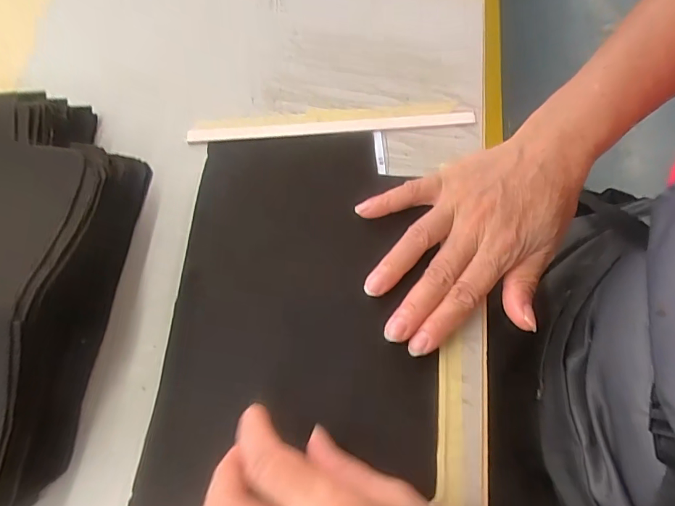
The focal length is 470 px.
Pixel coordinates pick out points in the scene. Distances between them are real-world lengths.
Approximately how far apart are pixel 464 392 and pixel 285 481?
13.4 centimetres

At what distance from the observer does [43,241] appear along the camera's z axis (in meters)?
0.308

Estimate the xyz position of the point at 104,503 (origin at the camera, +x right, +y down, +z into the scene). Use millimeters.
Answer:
(-131, 142, 277)

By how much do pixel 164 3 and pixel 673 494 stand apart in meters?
0.532

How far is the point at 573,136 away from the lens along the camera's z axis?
0.298m

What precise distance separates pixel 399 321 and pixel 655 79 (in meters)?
0.243

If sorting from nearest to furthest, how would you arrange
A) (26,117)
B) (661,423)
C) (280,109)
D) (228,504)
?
(228,504) < (661,423) < (26,117) < (280,109)

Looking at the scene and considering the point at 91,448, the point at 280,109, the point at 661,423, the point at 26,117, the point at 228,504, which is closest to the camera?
the point at 228,504

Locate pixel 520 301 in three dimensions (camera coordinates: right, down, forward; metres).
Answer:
(0.117, 0.031, 0.292)

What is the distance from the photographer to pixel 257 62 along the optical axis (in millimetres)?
382

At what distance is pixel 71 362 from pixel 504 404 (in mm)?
336

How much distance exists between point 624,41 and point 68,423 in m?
0.440

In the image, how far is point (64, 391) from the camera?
294mm

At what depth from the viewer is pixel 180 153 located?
36.1 centimetres

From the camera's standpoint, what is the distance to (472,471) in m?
0.273

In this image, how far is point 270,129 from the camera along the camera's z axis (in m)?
0.360

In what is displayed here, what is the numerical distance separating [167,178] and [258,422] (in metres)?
0.202

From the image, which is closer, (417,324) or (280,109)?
(417,324)

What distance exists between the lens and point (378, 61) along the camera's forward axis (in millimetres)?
383

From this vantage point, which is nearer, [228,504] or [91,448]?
[228,504]

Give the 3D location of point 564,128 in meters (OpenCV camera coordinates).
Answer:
(0.149, -0.081, 0.298)

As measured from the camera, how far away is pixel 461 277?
298 millimetres
